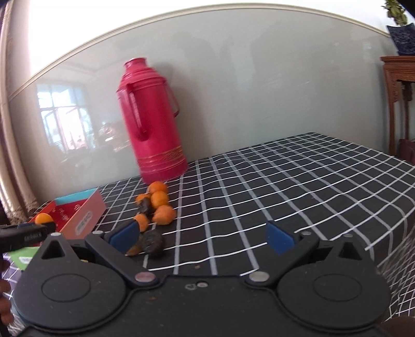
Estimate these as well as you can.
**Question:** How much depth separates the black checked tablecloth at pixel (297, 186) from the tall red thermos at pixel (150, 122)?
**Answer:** around 149 mm

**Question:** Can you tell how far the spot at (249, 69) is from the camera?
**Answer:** around 583 mm

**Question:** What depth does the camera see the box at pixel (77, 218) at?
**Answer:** around 307 mm

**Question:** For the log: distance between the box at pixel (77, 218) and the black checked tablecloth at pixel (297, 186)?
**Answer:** around 419 mm

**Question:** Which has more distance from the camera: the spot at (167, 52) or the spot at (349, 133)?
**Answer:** the spot at (349, 133)

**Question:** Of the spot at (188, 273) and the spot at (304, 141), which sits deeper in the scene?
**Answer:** the spot at (304, 141)

